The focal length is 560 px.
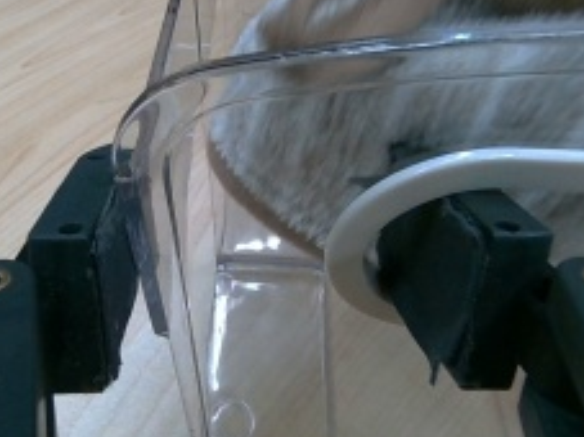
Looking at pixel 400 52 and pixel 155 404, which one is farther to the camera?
pixel 155 404

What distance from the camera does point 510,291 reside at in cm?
8.1

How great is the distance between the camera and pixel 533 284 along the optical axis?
8.1 cm

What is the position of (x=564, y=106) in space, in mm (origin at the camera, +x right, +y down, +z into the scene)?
(39, -16, 86)

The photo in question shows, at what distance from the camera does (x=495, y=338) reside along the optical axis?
85 mm

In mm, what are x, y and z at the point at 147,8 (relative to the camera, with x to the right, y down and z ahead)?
(-96, -139, 357)

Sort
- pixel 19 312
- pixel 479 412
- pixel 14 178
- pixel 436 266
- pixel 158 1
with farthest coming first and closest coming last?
pixel 158 1
pixel 14 178
pixel 479 412
pixel 436 266
pixel 19 312

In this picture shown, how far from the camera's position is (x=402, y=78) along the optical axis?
8.3 cm

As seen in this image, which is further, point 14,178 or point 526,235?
point 14,178

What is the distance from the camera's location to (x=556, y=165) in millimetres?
88

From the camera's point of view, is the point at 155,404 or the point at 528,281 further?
the point at 155,404

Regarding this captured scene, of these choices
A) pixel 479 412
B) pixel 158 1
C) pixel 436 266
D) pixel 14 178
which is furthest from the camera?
pixel 158 1

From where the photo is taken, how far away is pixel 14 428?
5.0 centimetres

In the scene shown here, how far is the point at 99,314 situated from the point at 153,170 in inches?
0.94

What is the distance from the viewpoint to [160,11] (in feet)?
1.168

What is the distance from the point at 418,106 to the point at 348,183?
0.055 feet

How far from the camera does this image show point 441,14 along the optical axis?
10.7cm

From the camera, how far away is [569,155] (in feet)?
0.288

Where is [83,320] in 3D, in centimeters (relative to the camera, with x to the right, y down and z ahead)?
(-3.0, 1.5, 7.9)

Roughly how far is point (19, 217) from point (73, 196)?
0.563 ft

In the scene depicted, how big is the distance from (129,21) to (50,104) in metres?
0.091

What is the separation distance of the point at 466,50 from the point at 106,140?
8.83 inches
